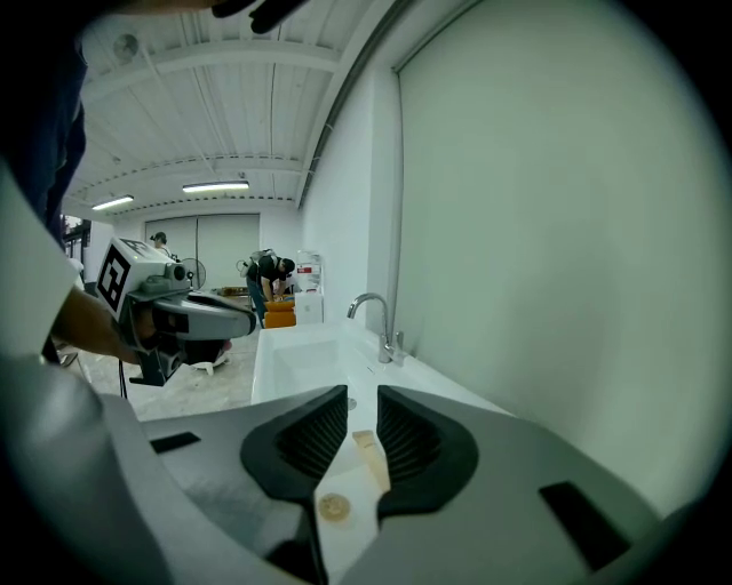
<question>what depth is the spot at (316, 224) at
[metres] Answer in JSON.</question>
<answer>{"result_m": 2.026}</answer>
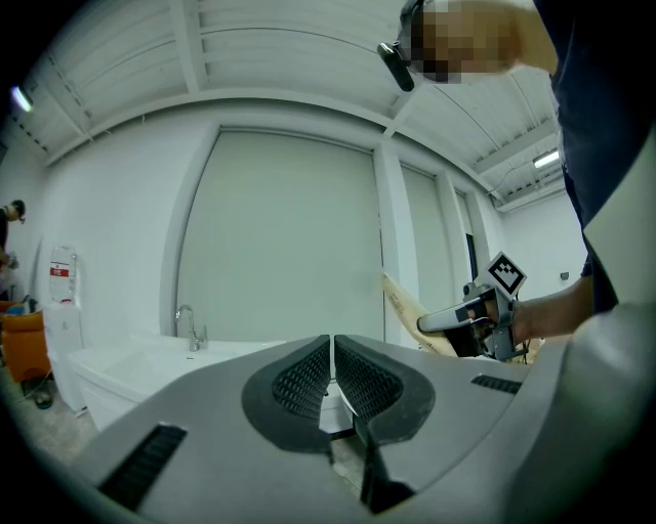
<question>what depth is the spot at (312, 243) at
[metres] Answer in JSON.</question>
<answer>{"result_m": 1.092}</answer>
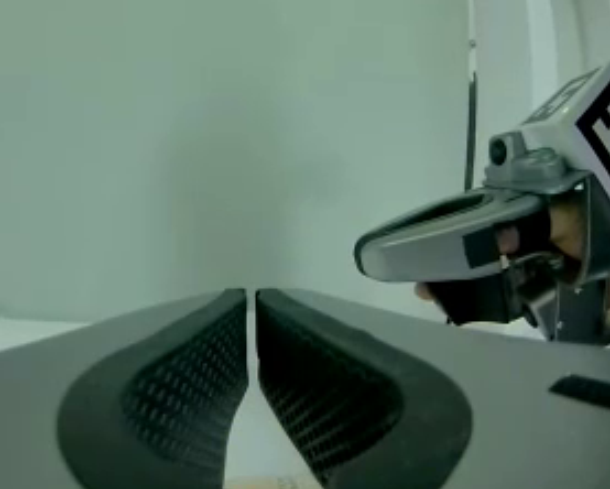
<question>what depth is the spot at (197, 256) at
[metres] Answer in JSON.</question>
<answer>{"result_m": 0.635}</answer>
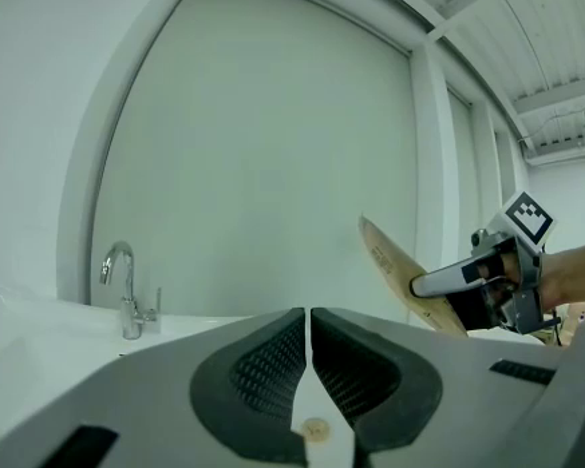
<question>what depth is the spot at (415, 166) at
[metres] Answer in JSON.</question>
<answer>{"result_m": 1.054}</answer>
